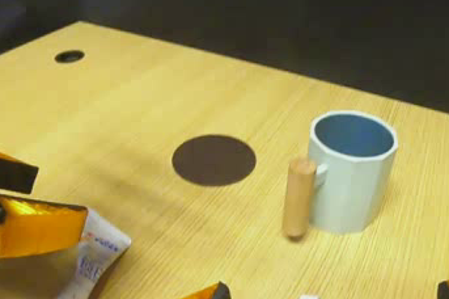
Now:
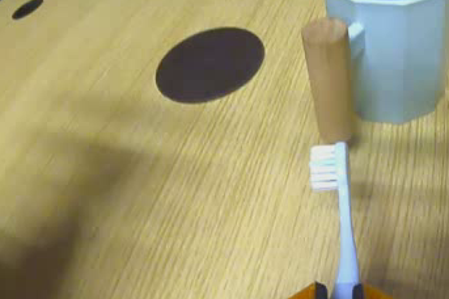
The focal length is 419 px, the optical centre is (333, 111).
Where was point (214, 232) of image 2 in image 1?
[206, 270]
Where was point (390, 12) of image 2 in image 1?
[347, 164]
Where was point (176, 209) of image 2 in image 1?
[181, 250]
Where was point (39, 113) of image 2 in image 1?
[75, 151]
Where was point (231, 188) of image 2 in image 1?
[222, 245]
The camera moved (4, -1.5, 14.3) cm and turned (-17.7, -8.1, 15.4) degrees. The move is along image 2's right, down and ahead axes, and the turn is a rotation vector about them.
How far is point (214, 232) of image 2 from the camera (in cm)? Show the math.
Same point in image 1: (206, 270)
Lens distortion: too large to triangulate
Estimated depth ≈ 22.7 cm
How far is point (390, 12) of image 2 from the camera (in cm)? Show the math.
Same point in image 1: (347, 164)
Lens distortion: too large to triangulate
Estimated depth ≈ 19.9 cm
